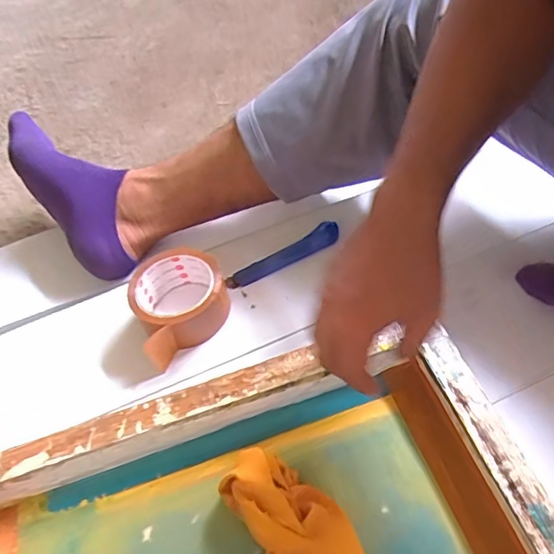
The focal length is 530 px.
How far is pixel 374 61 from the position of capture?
1.716ft

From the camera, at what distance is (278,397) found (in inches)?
19.03

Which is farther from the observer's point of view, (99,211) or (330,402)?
(99,211)

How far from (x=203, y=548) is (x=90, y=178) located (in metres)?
0.410

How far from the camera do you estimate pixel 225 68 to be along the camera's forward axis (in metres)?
0.912

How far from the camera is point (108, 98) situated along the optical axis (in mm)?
890

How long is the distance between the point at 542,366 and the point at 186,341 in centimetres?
35.2

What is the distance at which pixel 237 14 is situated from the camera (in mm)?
1035

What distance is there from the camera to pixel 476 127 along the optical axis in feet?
1.295

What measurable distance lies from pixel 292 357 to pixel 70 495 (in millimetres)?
228

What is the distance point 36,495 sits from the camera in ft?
1.554

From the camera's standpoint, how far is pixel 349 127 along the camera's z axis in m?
0.547

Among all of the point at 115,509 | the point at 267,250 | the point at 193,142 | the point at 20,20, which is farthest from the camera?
the point at 20,20

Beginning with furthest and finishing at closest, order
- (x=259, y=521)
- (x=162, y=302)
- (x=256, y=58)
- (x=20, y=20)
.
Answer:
(x=20, y=20)
(x=256, y=58)
(x=162, y=302)
(x=259, y=521)

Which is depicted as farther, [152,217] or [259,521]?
[152,217]

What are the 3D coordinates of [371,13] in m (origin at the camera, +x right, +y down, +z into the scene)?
(0.095, -0.262, 0.527)

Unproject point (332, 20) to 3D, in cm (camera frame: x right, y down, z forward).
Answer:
(10.7, -49.2, 102.1)

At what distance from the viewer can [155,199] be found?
0.602 metres

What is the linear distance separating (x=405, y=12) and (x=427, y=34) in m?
0.029

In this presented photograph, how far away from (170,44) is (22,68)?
0.845ft

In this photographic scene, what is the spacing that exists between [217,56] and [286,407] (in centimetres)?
68.5

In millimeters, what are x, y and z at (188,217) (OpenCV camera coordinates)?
(-100, -68, 616)

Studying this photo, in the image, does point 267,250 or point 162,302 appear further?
point 267,250
